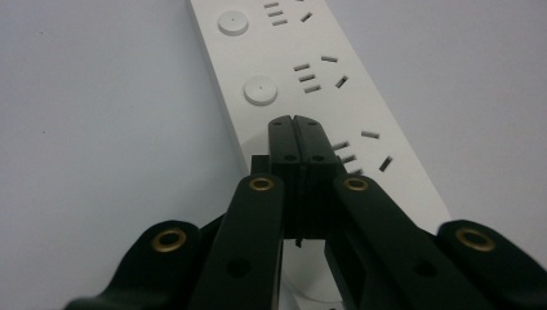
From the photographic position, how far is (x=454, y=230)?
0.063m

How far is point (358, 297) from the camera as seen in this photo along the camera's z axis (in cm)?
6.5

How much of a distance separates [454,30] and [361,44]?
6.7 cm

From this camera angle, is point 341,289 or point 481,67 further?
point 481,67

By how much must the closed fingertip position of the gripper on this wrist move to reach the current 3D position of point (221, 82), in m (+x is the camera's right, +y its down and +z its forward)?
(-0.029, -0.029, 0.022)

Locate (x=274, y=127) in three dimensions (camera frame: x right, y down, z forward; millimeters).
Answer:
(0, -10, 102)

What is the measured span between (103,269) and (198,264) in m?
0.090

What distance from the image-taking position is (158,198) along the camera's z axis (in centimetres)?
13.5

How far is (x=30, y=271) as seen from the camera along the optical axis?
12.1 centimetres

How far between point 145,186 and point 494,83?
0.694ft

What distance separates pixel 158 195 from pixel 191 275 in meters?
0.089

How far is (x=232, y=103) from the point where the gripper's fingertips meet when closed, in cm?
3.4

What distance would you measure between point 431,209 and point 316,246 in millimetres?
53

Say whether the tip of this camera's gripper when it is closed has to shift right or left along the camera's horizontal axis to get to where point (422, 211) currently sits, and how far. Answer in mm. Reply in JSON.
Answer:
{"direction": "right", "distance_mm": 54}

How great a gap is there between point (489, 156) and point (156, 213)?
17.7 centimetres

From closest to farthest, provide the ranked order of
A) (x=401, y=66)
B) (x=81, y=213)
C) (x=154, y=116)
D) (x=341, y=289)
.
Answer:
(x=341, y=289) → (x=81, y=213) → (x=154, y=116) → (x=401, y=66)

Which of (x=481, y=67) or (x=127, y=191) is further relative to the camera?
(x=481, y=67)

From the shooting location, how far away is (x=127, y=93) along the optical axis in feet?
0.514

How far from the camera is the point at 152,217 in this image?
131 mm

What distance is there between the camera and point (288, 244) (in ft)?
0.288

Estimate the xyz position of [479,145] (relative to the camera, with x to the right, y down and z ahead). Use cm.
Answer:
(11.5, -0.6, 15.5)

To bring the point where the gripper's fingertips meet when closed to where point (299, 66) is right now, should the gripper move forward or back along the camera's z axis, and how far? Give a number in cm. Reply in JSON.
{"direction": "forward", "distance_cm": 2.6}

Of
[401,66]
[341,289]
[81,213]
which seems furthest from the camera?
[401,66]

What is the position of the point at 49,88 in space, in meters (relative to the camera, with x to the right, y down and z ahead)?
(-0.126, -0.038, 0.156)

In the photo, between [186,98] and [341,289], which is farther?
[186,98]

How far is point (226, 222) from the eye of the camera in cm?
6.3

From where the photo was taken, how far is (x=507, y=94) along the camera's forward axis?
0.169 m
